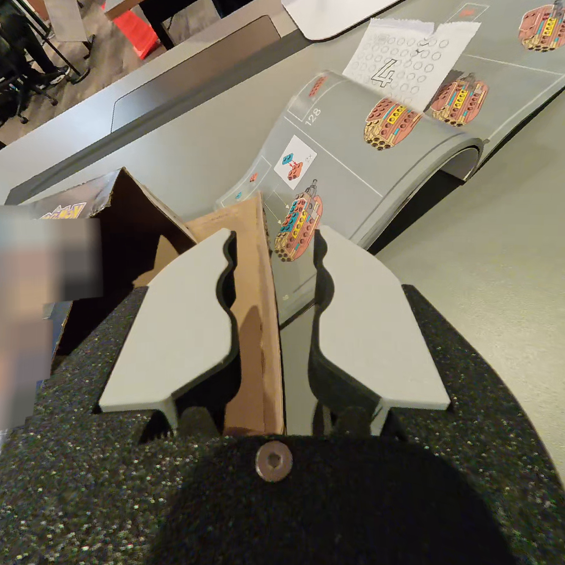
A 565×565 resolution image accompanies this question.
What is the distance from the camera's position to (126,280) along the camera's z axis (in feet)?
0.856

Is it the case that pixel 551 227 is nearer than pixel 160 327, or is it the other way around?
pixel 160 327

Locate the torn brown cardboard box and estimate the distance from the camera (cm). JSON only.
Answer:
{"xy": [252, 303], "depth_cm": 19.7}

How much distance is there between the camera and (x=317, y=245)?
122mm

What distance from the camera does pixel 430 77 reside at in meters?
0.209

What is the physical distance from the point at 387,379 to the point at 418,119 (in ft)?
0.562

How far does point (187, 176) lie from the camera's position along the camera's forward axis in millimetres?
298

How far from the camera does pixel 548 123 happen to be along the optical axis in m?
0.190

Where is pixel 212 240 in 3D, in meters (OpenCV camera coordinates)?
(-0.027, -0.017, 0.115)

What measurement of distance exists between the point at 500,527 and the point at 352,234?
0.153 m

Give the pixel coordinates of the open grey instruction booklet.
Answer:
[425, 110]

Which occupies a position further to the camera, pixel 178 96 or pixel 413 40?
pixel 178 96

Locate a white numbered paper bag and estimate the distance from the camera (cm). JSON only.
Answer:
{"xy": [405, 58], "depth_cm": 22.1}

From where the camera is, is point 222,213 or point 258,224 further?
point 222,213

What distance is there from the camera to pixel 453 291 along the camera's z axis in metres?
0.174

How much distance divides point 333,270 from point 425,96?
19.0 cm

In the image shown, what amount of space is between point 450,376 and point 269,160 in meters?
0.211

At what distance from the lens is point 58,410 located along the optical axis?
63 mm

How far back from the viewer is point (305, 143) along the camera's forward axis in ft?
0.701

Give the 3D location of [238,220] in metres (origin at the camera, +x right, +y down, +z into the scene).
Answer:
(-0.035, -0.049, 0.232)
